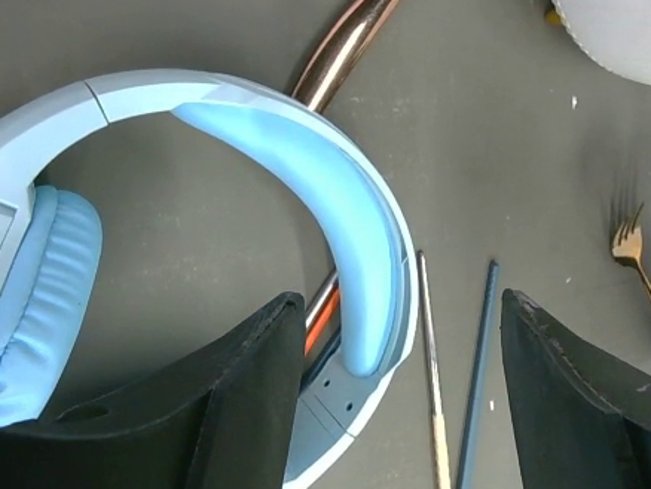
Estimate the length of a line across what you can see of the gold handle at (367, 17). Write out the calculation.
Physical size ≈ 1.5 cm
Edges: (351, 6), (380, 26)
Apparent size = sqrt((380 - 351)^2 + (26 - 6)^2) = 35 px
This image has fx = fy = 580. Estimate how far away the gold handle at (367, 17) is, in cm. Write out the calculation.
Depth = focal length * physical size / apparent size = 580 * 1.5 / 35 = 24.9 cm
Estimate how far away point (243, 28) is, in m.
0.228
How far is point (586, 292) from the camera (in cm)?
35.9
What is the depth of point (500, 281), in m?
0.327
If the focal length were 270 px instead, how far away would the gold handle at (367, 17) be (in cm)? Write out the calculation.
Depth = focal length * physical size / apparent size = 270 * 1.5 / 35 = 11.6 cm
